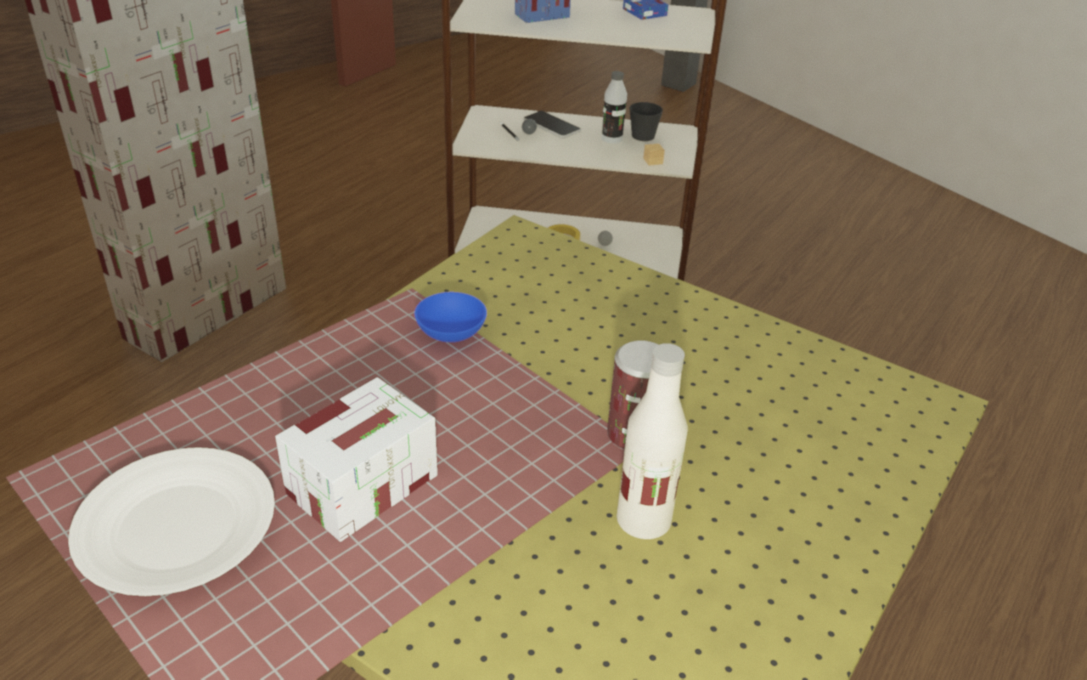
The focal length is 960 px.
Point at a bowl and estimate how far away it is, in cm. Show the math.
Location: (450, 316)
Opposite edges: (415, 317), (485, 317)
Size in the image = 485 - 415 = 70 px
True size ~ 9.5 cm
Depth = focal length * true size / size in the image = 960 * 9.5 / 70 = 130.3 cm
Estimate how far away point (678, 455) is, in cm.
96.8
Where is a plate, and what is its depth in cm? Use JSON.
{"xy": [171, 521], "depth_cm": 101.9}
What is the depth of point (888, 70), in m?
3.720
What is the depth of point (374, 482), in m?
1.008
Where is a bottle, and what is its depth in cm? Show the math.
Location: (654, 450)
Opposite edges: (626, 436), (683, 446)
Size in the image = sqrt((683 - 626)**2 + (446 - 436)**2) = 58 px
True size ~ 5.7 cm
Depth = focal length * true size / size in the image = 960 * 5.7 / 58 = 94.3 cm
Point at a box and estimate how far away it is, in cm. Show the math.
Location: (357, 457)
Opposite edges: (292, 499), (423, 409)
Size in the image = sqrt((423 - 292)**2 + (499 - 409)**2) = 159 px
True size ~ 17.1 cm
Depth = focal length * true size / size in the image = 960 * 17.1 / 159 = 103.2 cm
